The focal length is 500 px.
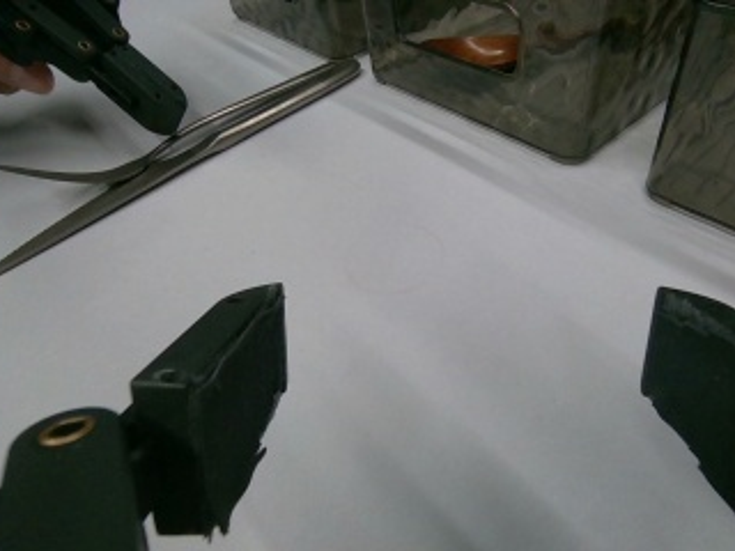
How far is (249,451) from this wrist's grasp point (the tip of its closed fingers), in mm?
53

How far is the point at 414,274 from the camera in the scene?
0.19m

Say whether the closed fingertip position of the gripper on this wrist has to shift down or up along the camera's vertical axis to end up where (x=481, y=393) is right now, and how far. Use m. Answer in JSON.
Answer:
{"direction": "down", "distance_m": 0.030}

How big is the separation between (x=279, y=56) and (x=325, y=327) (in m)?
0.25

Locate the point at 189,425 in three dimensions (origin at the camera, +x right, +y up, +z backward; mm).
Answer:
(-23, -19, -67)

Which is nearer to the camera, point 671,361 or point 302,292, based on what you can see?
point 671,361

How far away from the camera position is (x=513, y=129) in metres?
0.23

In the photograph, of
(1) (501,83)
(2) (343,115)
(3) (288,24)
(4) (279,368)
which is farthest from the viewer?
(3) (288,24)

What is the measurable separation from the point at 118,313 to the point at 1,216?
0.12m

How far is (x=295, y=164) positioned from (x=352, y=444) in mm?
154

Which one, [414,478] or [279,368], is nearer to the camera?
[279,368]

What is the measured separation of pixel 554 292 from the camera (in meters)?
0.17

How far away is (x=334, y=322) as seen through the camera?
0.18m

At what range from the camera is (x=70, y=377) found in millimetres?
187

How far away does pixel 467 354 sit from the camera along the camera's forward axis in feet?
0.53

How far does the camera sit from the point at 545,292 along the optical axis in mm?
172

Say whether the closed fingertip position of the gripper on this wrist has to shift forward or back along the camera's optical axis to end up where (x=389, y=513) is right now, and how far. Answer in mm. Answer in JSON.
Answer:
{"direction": "forward", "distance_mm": 22}

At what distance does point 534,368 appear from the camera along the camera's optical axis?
153 millimetres

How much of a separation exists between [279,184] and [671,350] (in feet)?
0.65

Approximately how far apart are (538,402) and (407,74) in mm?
201

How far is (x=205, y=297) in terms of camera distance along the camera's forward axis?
203 mm

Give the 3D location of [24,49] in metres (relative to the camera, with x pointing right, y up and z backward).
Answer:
(-0.154, 0.103, -0.241)

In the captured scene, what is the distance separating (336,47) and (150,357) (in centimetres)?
23.1

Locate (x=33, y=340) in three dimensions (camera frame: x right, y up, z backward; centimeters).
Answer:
(-12.8, -2.5, -20.4)

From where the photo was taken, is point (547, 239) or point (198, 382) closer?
point (198, 382)

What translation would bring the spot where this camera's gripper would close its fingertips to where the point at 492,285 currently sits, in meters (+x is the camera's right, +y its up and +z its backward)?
(0.026, 0.003, -0.068)

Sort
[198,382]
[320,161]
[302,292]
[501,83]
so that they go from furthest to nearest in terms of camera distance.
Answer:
[320,161] > [501,83] > [302,292] > [198,382]
